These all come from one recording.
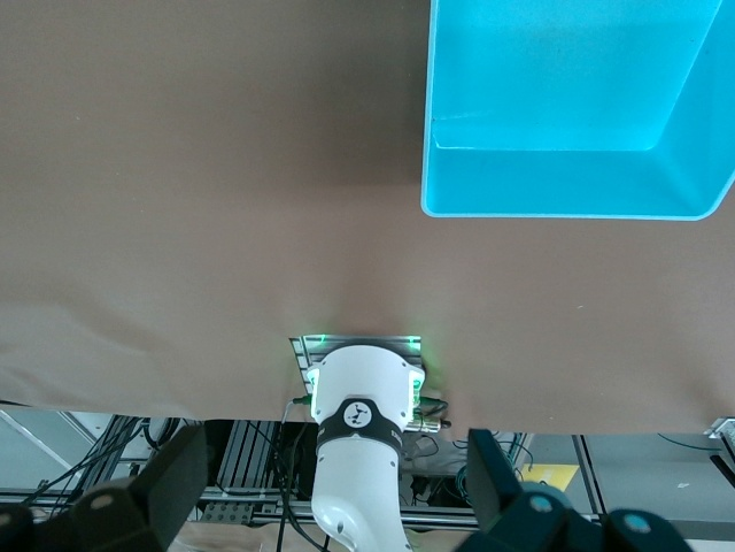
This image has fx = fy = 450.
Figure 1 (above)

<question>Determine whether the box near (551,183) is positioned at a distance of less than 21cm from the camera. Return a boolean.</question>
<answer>false</answer>
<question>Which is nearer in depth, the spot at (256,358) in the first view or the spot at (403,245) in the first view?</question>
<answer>the spot at (403,245) in the first view</answer>
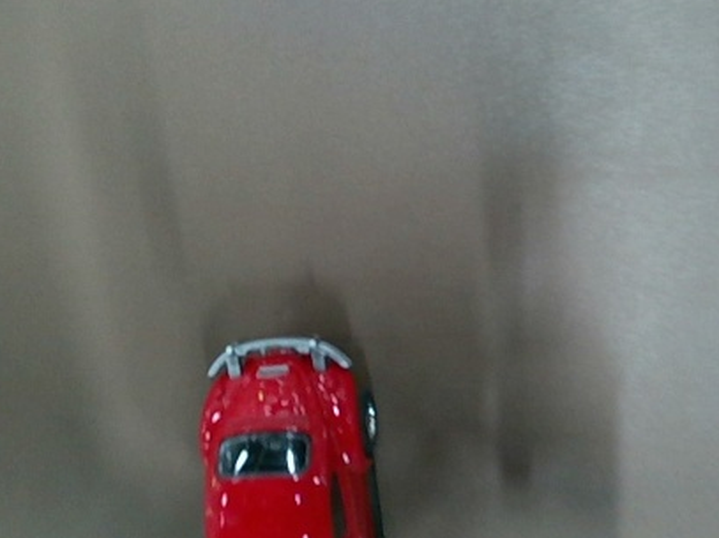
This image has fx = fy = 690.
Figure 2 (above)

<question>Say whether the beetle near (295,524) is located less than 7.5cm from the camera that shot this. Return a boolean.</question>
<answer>false</answer>
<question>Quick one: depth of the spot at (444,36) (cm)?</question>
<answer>17.7cm</answer>
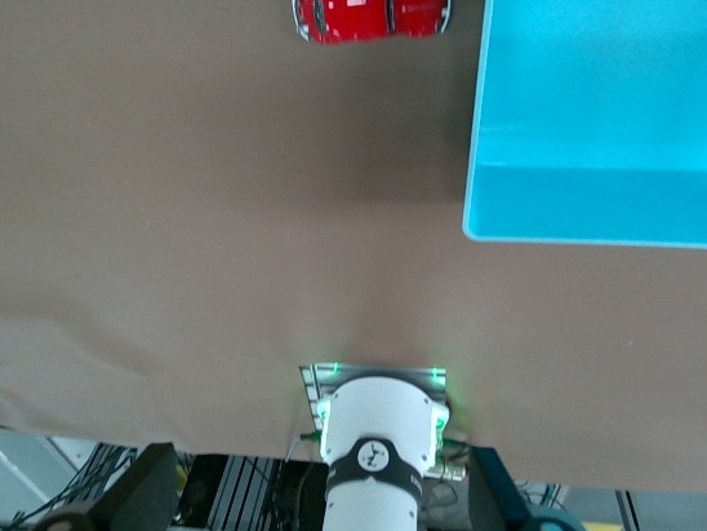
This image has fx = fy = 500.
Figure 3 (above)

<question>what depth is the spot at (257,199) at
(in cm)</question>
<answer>51.0cm</answer>
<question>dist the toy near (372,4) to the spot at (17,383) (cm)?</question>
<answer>80.3cm</answer>
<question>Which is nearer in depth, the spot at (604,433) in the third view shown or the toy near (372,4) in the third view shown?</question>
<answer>the toy near (372,4) in the third view shown</answer>
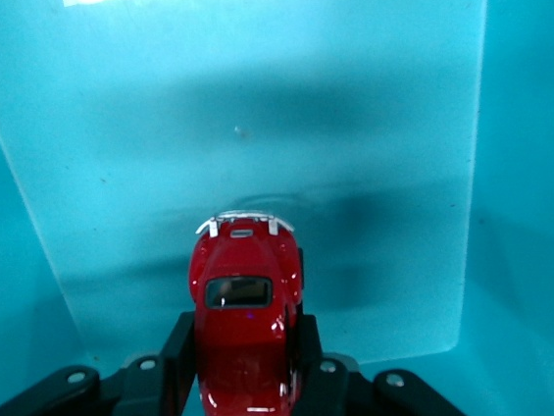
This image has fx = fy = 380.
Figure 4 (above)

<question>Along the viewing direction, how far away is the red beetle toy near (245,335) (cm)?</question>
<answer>13.2cm</answer>
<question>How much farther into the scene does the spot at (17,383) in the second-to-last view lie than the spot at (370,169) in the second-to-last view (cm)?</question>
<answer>32.6cm</answer>
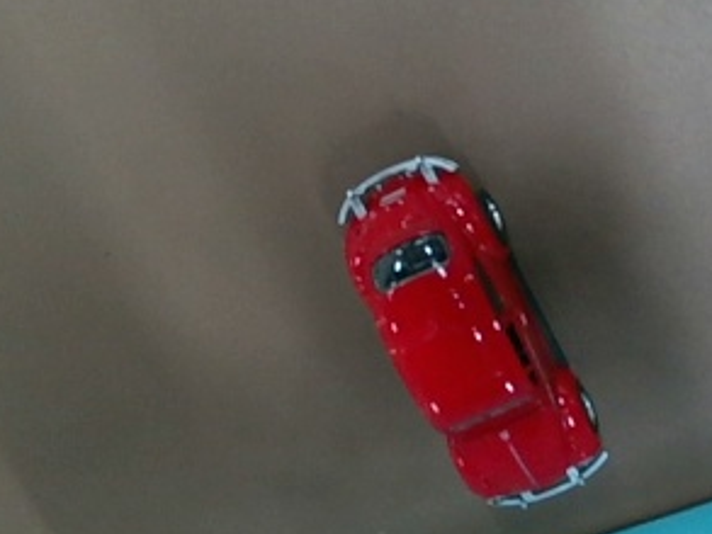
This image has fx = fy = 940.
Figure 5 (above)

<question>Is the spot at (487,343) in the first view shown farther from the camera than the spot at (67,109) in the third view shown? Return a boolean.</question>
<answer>true</answer>
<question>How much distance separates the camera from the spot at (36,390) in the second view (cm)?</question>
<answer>21.5cm</answer>
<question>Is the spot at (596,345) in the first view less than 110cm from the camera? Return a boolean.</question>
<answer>true</answer>
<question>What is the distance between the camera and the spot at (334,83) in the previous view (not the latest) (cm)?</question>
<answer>17.0cm</answer>
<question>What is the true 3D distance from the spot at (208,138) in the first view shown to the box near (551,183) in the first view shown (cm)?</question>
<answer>33.9cm</answer>
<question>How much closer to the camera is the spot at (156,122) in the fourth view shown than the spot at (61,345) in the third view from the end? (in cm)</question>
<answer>54.3cm</answer>
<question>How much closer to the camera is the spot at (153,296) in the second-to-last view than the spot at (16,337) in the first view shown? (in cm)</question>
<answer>50.7cm</answer>
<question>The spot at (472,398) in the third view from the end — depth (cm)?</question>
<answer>67.8cm</answer>
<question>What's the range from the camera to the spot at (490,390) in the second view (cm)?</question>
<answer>18.9cm</answer>
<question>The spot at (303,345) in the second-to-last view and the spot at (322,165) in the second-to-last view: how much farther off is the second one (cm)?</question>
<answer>5.2cm</answer>
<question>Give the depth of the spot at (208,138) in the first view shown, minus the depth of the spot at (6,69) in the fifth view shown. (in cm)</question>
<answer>14.0cm</answer>
